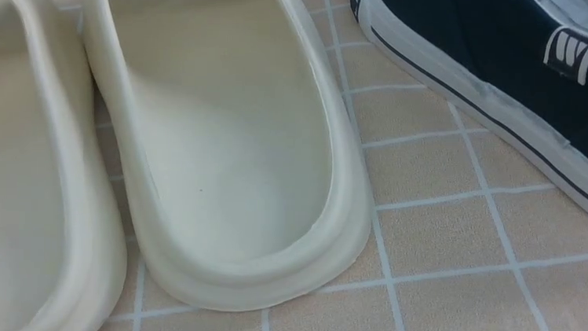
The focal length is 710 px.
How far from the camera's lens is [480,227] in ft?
0.924

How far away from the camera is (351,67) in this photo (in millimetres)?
369

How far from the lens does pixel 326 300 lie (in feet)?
0.859

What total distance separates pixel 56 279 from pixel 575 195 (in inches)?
8.08

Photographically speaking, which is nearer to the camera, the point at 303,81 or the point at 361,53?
the point at 303,81

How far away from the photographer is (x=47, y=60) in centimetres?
29.6

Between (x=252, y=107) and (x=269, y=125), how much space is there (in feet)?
0.049

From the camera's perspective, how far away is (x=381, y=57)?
374 millimetres

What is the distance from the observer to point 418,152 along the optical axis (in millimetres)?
318

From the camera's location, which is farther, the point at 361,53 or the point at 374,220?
the point at 361,53

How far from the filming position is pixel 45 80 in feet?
0.957

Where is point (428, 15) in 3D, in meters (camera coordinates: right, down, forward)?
(0.060, -0.067, 0.322)

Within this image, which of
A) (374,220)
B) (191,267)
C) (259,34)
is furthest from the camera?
(259,34)

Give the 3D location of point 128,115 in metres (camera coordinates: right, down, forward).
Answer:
(-0.066, -0.020, 0.284)

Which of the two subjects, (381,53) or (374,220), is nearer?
(374,220)

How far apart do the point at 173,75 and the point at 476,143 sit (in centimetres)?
14.2

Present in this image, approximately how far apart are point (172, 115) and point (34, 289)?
0.317 feet

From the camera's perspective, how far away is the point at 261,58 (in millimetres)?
331

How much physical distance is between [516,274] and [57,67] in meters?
0.204

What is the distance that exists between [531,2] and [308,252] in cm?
12.5

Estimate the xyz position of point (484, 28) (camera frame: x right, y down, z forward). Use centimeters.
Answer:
(7.8, -5.6, 29.4)

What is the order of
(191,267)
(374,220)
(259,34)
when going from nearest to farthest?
1. (191,267)
2. (374,220)
3. (259,34)

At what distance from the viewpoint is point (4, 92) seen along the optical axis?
1.107 ft
